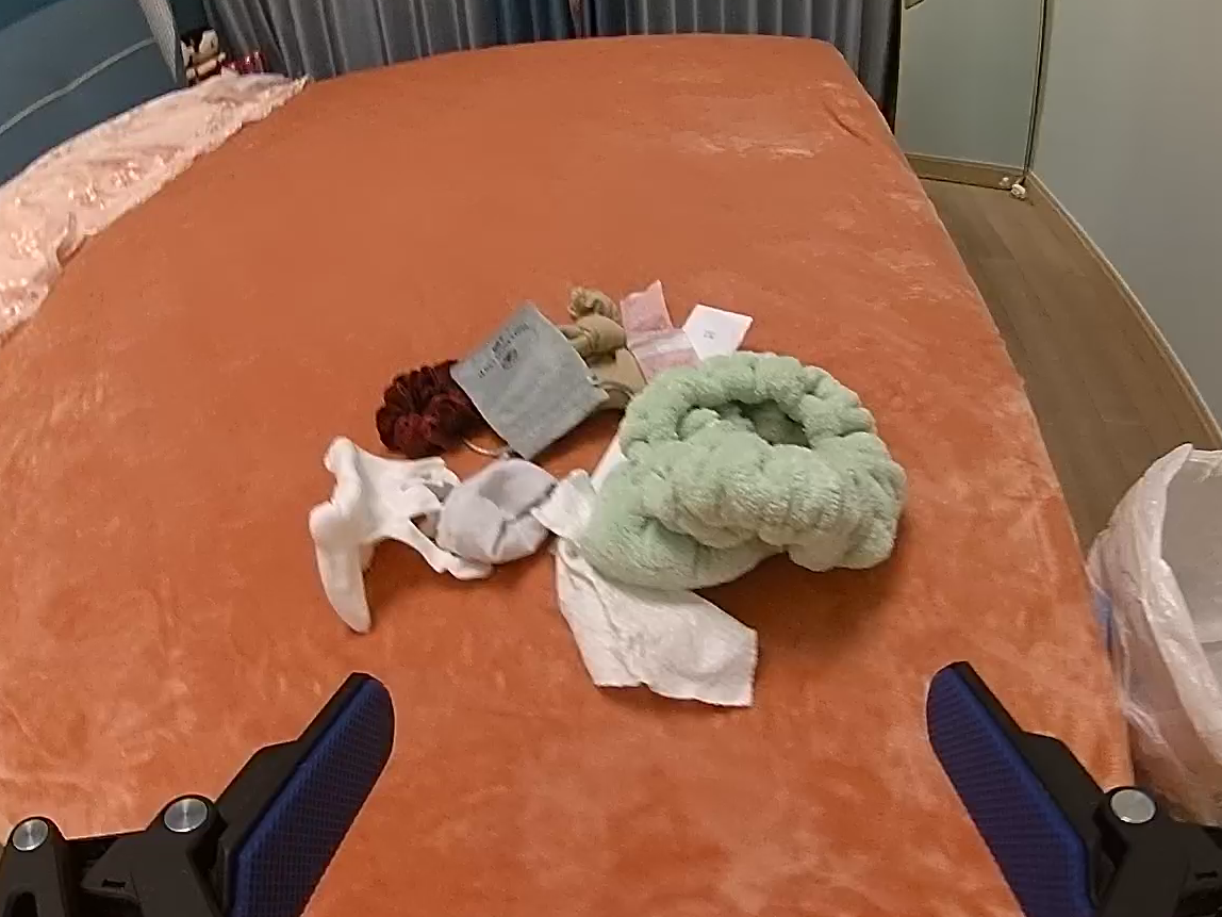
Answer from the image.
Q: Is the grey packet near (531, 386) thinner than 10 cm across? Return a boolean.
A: True
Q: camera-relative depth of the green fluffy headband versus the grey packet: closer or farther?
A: Closer
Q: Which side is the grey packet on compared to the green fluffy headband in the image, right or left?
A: Left
